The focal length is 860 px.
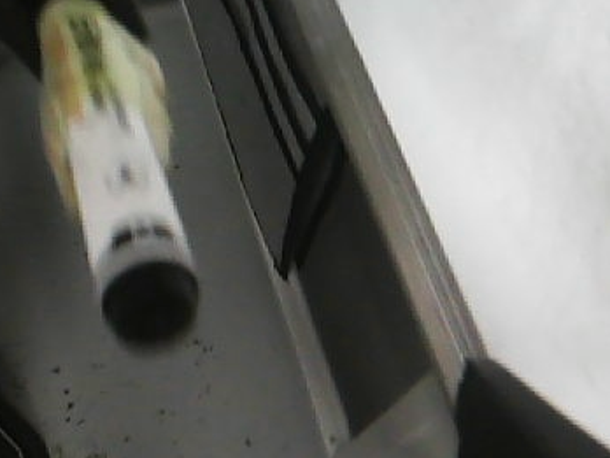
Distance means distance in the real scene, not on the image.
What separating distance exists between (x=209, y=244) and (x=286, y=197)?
60.8cm

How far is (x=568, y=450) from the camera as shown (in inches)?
3.62

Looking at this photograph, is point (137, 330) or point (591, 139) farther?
point (591, 139)

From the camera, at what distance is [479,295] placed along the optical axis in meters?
0.303

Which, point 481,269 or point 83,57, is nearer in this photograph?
point 83,57

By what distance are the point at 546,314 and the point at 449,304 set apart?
34 millimetres

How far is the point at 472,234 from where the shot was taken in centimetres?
30.6

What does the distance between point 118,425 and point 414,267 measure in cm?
84.8

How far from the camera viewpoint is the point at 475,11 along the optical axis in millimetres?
307

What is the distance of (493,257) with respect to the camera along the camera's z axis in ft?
0.985

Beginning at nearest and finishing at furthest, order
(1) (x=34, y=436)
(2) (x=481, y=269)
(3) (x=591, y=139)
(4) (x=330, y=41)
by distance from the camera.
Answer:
(3) (x=591, y=139)
(2) (x=481, y=269)
(4) (x=330, y=41)
(1) (x=34, y=436)

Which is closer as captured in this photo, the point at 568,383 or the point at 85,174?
the point at 85,174

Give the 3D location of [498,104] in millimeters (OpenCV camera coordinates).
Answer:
(66, -43, 301)

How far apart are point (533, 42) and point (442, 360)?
11.2 centimetres

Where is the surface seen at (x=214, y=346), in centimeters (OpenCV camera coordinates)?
(-12.0, 15.6, 114.3)

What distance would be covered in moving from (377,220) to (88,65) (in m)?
0.191

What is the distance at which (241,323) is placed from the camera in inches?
45.67

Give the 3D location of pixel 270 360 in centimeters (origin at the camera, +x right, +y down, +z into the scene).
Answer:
(-4.6, 17.4, 114.5)

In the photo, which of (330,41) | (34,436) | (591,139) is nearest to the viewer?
(591,139)

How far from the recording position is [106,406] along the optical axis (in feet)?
3.578

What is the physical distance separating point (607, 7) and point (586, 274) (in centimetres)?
8.4

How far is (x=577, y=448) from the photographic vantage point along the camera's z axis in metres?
0.093

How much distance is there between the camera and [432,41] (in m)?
0.319
